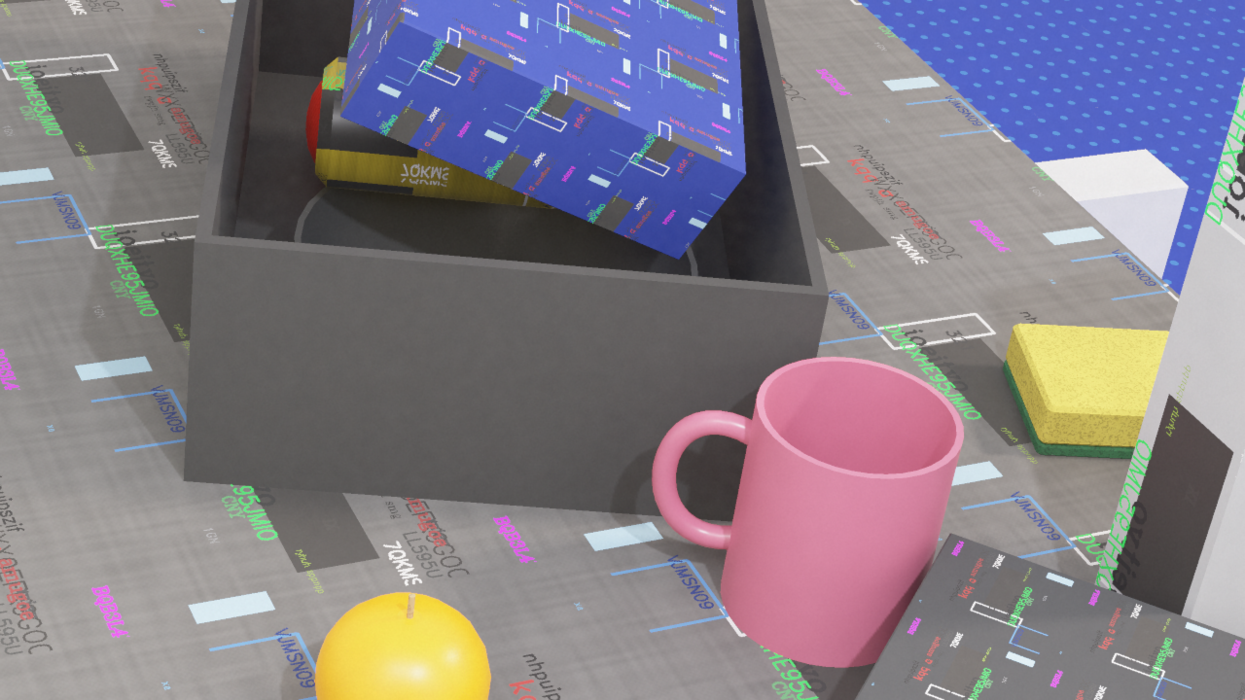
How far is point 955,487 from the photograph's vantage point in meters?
1.161

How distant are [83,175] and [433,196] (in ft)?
0.669

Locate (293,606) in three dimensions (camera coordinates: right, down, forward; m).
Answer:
(-0.133, 0.104, 1.031)

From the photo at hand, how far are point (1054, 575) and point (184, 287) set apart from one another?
44.6cm

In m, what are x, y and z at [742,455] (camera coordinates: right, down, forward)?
(0.052, 0.045, 1.097)

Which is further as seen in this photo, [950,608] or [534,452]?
[534,452]

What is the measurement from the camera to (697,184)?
3.640 feet

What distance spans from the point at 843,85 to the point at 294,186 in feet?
1.167

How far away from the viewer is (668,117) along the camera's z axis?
3.615 feet

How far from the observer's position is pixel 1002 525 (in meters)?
1.141

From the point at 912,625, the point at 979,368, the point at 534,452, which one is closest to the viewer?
the point at 912,625

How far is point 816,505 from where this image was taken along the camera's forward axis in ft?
3.288

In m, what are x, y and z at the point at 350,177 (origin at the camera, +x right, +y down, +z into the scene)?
(-0.126, -0.080, 1.183)

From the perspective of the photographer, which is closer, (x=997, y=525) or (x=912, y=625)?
(x=912, y=625)

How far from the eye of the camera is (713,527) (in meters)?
1.066

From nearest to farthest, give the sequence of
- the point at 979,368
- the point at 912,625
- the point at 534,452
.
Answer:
the point at 912,625, the point at 534,452, the point at 979,368

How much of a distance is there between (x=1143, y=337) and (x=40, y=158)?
560 millimetres

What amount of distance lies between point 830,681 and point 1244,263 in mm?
238

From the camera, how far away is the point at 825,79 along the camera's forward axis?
1.489 metres

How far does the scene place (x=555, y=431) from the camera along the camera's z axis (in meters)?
1.085

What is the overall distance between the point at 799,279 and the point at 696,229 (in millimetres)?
61

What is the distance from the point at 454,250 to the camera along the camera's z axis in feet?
4.080
